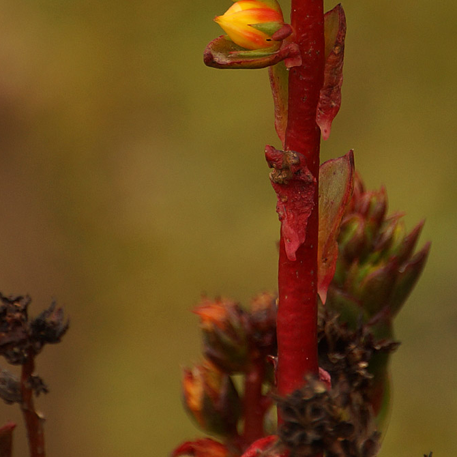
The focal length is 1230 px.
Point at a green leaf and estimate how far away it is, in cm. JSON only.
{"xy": [248, 56], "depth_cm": 18.7}
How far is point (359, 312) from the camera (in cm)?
23.1
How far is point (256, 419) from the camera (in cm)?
23.4
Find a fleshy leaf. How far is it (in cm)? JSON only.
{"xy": [332, 214], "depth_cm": 20.0}
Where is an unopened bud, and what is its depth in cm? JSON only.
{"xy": [224, 334], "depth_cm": 23.4}
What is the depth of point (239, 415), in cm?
23.8
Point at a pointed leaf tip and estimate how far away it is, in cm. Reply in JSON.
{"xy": [331, 69], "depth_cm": 19.3}
